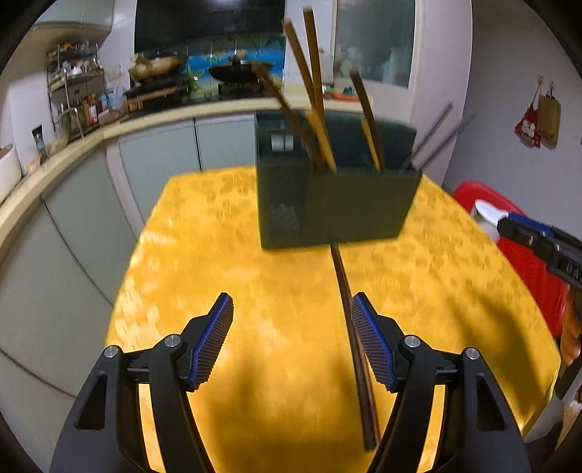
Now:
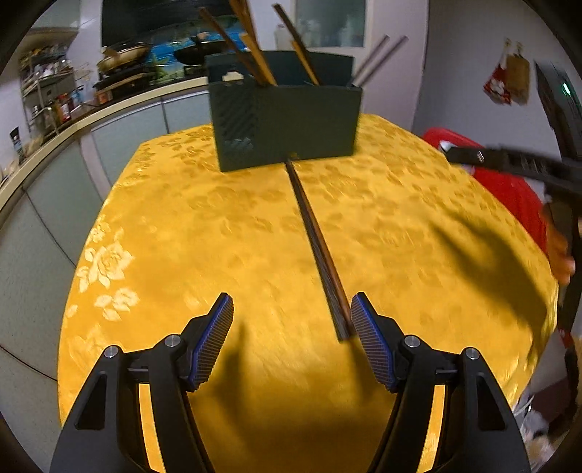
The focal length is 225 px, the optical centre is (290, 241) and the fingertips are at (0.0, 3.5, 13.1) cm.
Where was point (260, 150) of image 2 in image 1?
[307, 233]
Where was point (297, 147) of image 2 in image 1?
[345, 230]
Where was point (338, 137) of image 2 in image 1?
[388, 222]
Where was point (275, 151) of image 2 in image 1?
[322, 235]
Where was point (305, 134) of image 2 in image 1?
[356, 220]
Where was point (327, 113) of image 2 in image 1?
[383, 200]
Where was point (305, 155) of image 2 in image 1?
[352, 238]
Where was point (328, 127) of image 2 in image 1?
[381, 214]
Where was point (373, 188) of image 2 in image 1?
[414, 289]
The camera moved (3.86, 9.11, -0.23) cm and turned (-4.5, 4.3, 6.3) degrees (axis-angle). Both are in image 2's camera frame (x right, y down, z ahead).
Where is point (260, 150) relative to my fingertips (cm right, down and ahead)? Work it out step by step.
Match in image 1: (307, 233)
Lens distortion: too large to triangulate
Depth by eye ≈ 28.3 cm
Right of the camera ≈ -4.0 cm
Down from the camera ≈ -12.4 cm
From the fingertips = (right, down, depth) - fingertips = (-4.0, -12.4, 28.3) - (0.0, 3.5, 13.1) = (-4.0, -15.9, 15.2) cm
Between the fingers? no
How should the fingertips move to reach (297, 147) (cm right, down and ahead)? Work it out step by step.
Match in image 1: (345, 230)
Lens distortion: too large to triangulate
Depth by eye ≈ 29.6 cm
Right of the camera ≈ 0.9 cm
Down from the camera ≈ -13.3 cm
From the fingertips = (right, down, depth) - fingertips = (0.9, -13.3, 29.6) - (0.0, 3.5, 13.1) = (0.9, -16.8, 16.5) cm
Between the fingers? no
